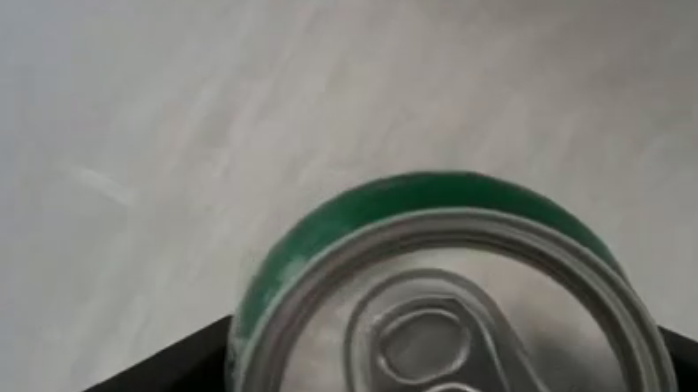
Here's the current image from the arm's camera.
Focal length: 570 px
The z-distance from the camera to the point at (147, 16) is 19.5 centimeters.
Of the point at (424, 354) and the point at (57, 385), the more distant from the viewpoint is the point at (57, 385).
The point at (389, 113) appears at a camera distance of 19.1 centimeters.
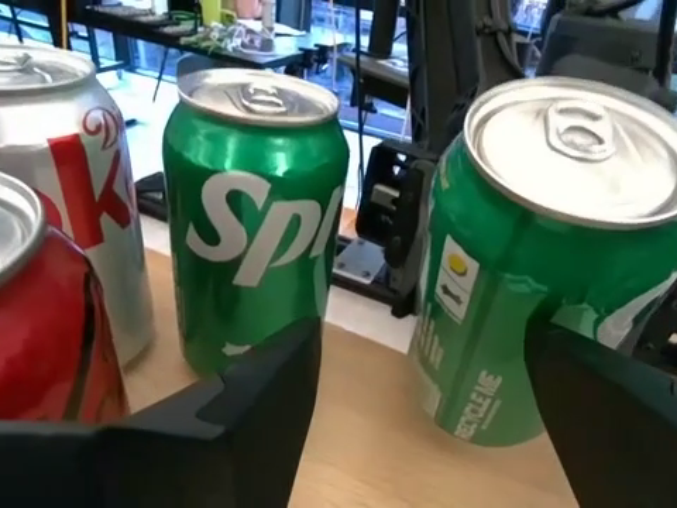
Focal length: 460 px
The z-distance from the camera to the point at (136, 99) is 323.6 centimeters.
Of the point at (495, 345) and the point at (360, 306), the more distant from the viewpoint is the point at (360, 306).
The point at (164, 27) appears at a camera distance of 182.9 centimeters.
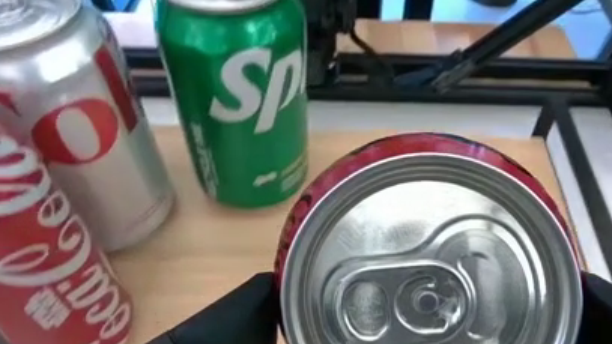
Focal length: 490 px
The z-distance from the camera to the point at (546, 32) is 66.4 centimeters.
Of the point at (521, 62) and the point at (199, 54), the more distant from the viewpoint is the point at (521, 62).
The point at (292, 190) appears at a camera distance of 27.4 centimeters.
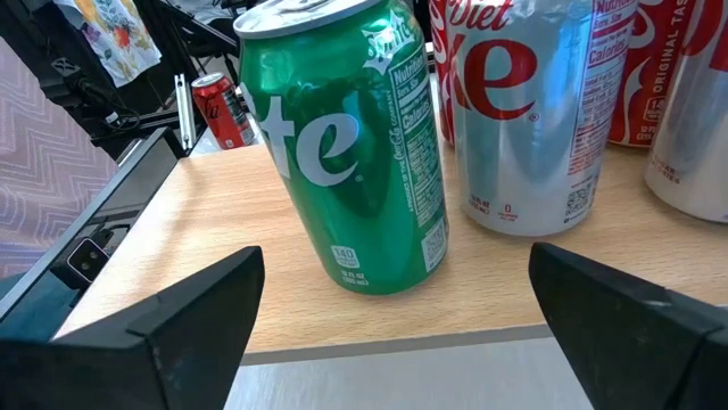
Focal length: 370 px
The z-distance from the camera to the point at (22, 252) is 183.5 centimeters.
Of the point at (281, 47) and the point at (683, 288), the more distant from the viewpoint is the point at (683, 288).
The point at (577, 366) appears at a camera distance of 8.8 centimeters.
